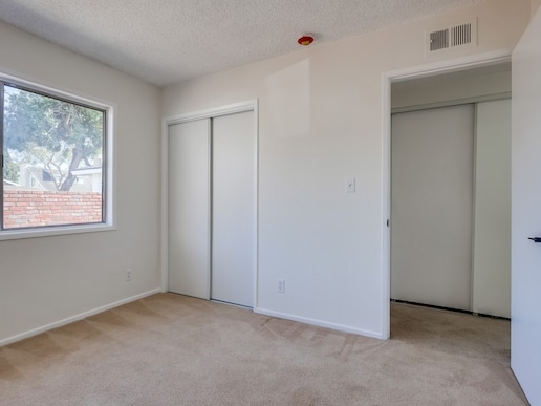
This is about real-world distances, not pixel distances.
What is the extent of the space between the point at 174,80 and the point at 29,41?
1.40m

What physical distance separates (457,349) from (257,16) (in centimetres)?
291

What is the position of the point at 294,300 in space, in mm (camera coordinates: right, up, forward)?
(211, -924, 2920)

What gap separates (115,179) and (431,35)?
311cm

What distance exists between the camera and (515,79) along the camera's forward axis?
2071 millimetres

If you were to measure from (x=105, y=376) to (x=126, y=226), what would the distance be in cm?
172

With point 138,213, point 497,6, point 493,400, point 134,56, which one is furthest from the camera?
point 138,213

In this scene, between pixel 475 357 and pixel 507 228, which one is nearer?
pixel 475 357

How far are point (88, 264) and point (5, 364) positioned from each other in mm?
1041

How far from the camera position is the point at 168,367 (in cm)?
201

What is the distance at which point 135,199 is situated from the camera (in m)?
3.38

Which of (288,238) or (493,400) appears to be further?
(288,238)

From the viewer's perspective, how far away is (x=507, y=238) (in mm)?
3147

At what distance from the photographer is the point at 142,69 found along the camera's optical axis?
3152 millimetres

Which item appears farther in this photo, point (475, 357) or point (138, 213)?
point (138, 213)

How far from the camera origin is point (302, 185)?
2859mm

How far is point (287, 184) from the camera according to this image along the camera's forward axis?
9.60ft

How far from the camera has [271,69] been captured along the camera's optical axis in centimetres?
300

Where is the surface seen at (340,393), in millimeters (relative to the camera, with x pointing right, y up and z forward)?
(397, -1110, 1814)

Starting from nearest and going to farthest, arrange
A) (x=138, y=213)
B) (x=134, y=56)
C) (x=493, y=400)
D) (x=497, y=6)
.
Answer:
(x=493, y=400) < (x=497, y=6) < (x=134, y=56) < (x=138, y=213)

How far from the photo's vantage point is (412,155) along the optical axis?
11.6 ft

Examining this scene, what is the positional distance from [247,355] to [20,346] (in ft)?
5.81

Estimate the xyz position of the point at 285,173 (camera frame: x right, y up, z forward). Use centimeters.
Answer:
(13, 28, 294)
